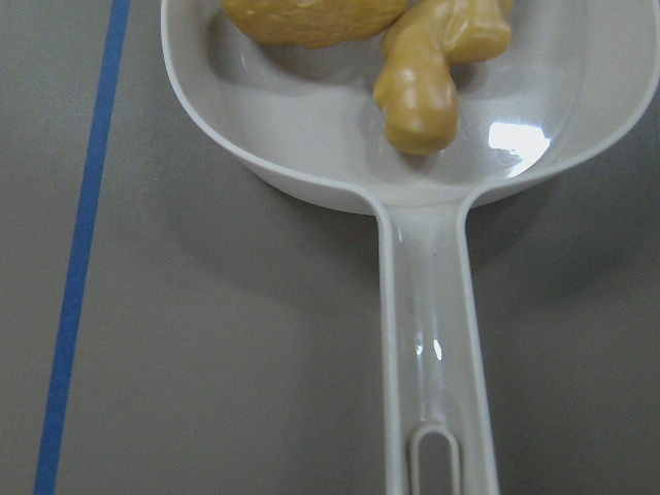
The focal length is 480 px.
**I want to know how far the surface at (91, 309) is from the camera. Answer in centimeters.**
23.4

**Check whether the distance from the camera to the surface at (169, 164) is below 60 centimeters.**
yes

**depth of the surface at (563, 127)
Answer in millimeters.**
237

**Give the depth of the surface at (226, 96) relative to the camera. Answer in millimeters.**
246

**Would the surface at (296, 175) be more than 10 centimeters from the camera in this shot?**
yes

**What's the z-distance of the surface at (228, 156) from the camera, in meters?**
0.247

